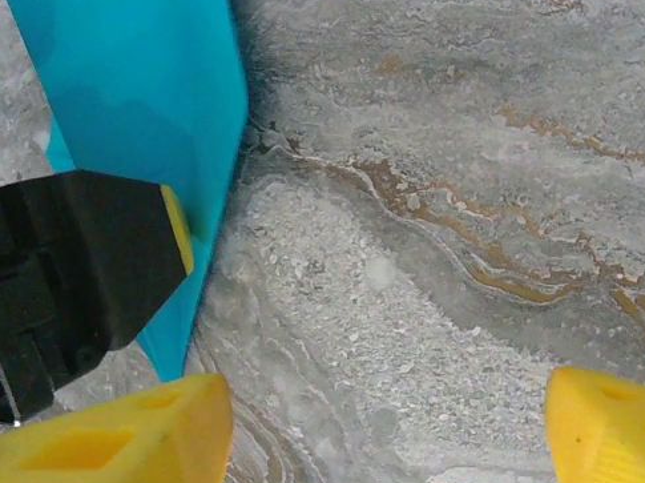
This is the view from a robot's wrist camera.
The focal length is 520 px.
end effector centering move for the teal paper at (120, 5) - left 4 inches, up 2 inches
